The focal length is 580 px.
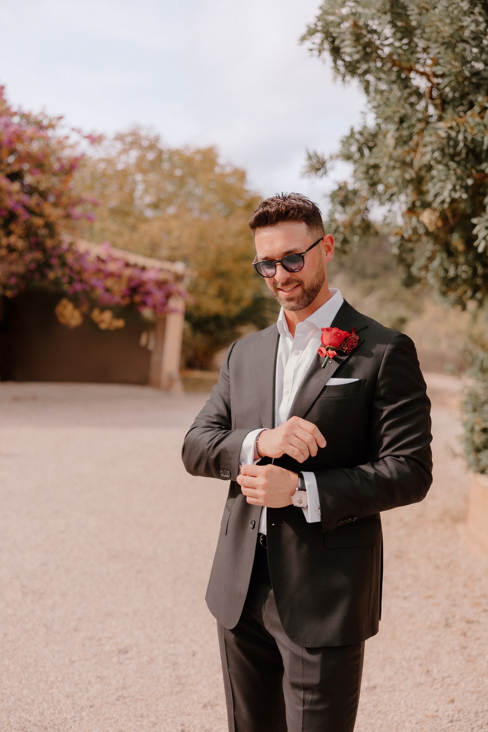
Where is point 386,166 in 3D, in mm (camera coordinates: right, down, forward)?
(930, -1304, 3762)

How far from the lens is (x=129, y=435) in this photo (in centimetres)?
933

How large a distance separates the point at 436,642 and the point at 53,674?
2196 millimetres

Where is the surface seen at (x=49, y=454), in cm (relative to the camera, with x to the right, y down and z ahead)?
(-258, 118, 766)

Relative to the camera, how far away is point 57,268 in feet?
38.3

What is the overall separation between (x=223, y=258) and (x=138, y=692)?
1625 centimetres

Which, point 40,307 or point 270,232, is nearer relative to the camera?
point 270,232

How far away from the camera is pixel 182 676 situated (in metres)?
3.04

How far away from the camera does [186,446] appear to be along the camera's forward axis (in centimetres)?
188

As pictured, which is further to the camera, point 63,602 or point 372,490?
point 63,602

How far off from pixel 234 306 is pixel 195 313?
131 centimetres

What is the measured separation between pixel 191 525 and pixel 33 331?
32.1ft

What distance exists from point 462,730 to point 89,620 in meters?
2.18

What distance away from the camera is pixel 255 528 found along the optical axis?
5.79 feet

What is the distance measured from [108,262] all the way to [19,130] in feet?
11.2

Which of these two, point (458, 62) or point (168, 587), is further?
point (168, 587)

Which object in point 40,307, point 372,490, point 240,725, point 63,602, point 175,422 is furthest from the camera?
point 40,307

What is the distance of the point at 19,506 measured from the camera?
5668 millimetres

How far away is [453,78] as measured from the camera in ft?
10.7

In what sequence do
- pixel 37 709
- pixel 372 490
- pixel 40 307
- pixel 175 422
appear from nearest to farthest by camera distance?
1. pixel 372 490
2. pixel 37 709
3. pixel 175 422
4. pixel 40 307

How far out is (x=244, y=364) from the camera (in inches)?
77.3

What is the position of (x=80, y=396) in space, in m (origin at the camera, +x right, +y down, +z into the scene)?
(-3.72, 0.69, 13.13)

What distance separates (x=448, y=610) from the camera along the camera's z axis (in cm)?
391
